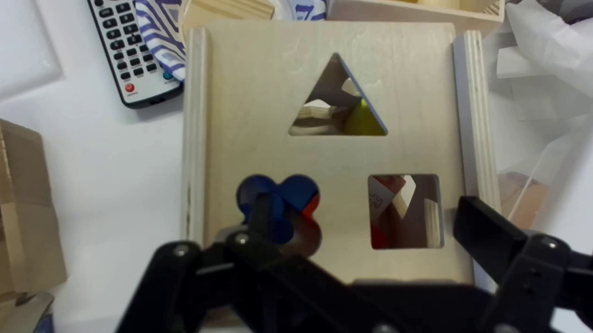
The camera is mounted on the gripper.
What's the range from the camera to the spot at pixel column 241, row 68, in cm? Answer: 15.3
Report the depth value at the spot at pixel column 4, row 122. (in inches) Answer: 9.3
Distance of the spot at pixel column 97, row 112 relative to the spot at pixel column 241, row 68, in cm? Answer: 18.6
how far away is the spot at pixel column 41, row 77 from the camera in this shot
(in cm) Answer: 27.9
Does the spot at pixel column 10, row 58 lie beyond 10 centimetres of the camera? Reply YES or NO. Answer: YES
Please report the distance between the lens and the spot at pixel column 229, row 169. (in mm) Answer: 147
